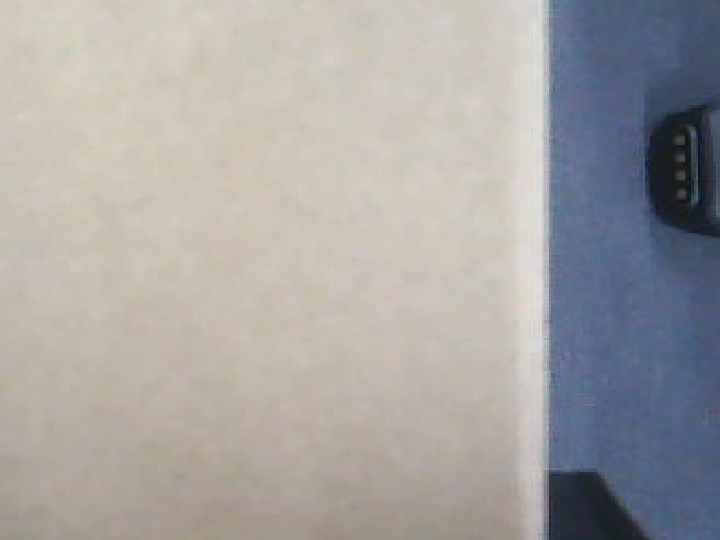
Depth reading at point column 246, row 268, in cm? Use a full sentence.
=> The depth of point column 246, row 268 is 8.0 cm.
Depth reading at point column 666, row 271, in cm? Use a full sentence.
=> The depth of point column 666, row 271 is 41.4 cm.
Depth reading at point column 321, row 453, in cm? Use a full sentence.
=> The depth of point column 321, row 453 is 8.0 cm.
Depth reading at point column 156, row 183, in cm? Use a full sentence.
=> The depth of point column 156, row 183 is 8.0 cm.
Depth reading at point column 402, row 466, in cm? Use a full sentence.
=> The depth of point column 402, row 466 is 8.0 cm.
